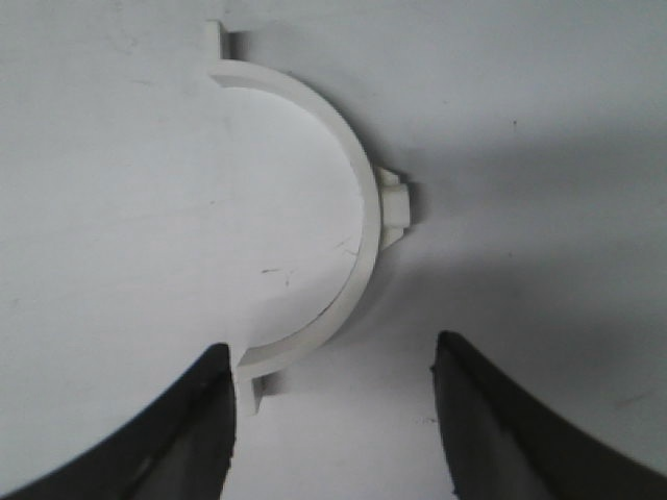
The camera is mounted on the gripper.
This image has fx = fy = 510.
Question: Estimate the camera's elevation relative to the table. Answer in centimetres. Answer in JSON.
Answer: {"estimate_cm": 22.1}

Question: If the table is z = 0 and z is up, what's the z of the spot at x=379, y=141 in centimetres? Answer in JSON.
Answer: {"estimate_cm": 0.0}

